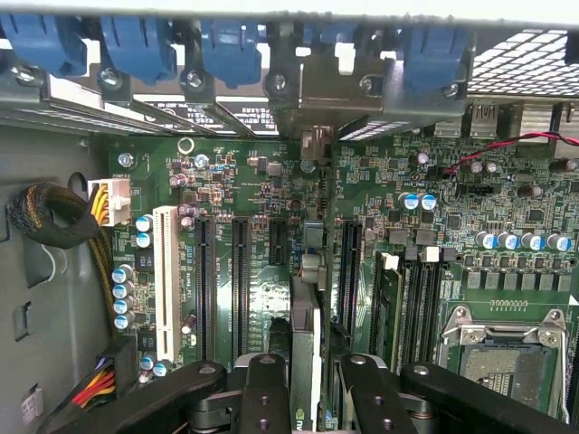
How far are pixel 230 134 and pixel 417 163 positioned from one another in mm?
100

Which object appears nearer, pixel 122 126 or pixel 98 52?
pixel 98 52

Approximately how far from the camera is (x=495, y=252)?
0.663 feet

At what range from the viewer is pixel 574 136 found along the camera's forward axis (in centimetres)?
16.4

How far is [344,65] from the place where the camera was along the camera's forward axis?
84 mm

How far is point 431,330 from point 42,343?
201 millimetres

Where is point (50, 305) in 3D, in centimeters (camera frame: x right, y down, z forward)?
(-11.0, 3.9, 16.3)

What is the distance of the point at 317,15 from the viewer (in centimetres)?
4.5

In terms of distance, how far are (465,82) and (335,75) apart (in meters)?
0.031

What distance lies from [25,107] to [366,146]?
0.151 meters

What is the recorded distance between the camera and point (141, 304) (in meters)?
0.206

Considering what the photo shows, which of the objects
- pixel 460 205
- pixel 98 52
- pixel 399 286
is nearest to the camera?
pixel 98 52

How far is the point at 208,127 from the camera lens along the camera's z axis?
0.518 ft

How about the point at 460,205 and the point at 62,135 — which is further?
the point at 460,205

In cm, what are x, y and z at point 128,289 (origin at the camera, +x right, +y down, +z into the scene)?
(-9.1, 3.9, 20.1)

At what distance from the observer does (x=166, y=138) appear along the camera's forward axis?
193mm

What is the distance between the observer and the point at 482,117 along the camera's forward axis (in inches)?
6.91
